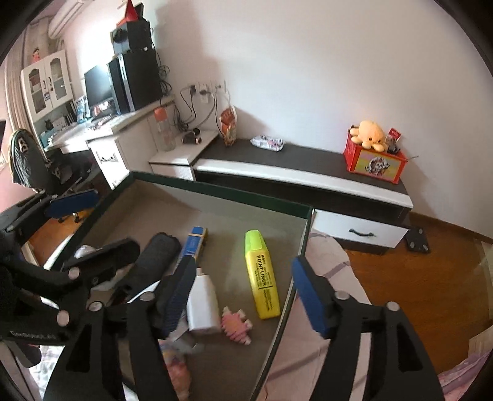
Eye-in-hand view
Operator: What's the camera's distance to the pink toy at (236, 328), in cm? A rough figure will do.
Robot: 15 cm
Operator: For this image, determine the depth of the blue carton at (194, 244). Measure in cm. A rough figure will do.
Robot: 22 cm
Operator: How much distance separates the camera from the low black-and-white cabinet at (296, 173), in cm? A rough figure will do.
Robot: 86 cm
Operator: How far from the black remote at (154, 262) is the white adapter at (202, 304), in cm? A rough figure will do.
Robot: 9 cm
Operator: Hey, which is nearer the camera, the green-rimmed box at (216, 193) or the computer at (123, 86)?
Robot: the green-rimmed box
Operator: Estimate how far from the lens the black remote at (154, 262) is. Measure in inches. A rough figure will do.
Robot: 8 in
